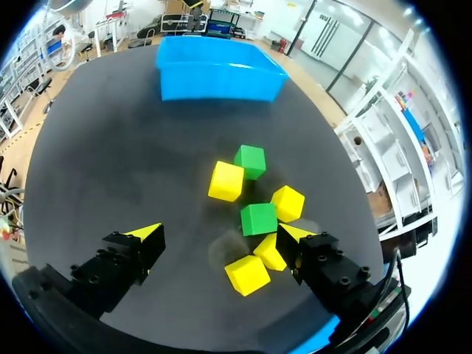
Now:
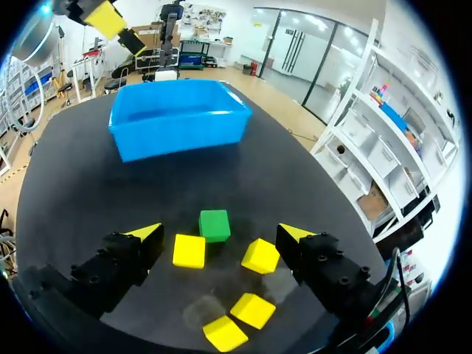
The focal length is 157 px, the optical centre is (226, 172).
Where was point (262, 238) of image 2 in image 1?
[289, 186]
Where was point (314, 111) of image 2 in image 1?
[337, 99]
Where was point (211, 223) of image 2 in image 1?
[250, 155]
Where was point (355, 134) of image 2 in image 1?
[373, 130]
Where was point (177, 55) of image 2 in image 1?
[205, 22]
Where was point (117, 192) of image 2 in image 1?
[153, 125]
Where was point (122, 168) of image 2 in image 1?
[161, 105]
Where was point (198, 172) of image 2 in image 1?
[235, 118]
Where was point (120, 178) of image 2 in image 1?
[157, 113]
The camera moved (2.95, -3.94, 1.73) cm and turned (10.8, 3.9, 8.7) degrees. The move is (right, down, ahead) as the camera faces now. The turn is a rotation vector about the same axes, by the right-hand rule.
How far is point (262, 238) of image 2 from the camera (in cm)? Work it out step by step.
Same point in image 1: (289, 186)
Lens distortion: too large to triangulate
Depth by eye: about 18.0 cm
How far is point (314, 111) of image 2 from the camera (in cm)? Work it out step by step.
Same point in image 1: (337, 99)
Lens distortion: too large to triangulate
Depth by eye: about 257.1 cm
